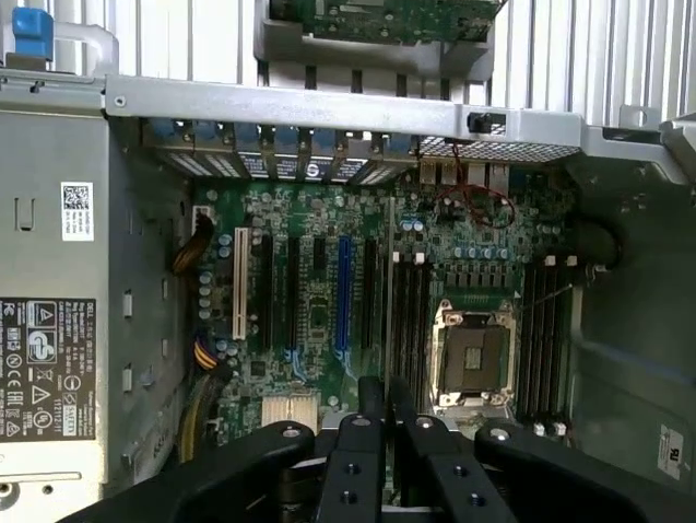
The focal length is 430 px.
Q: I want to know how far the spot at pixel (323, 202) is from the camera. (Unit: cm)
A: 35.0 centimeters
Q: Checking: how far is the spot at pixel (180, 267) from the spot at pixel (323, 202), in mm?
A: 126 millimeters
